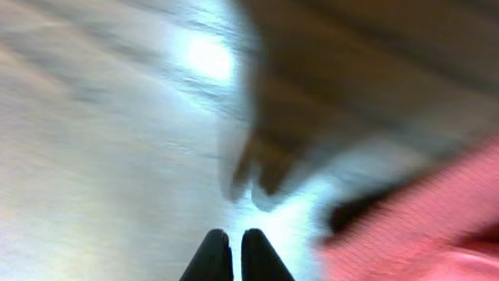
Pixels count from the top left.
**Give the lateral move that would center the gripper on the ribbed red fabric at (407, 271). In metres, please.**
Right: 0.048 m.

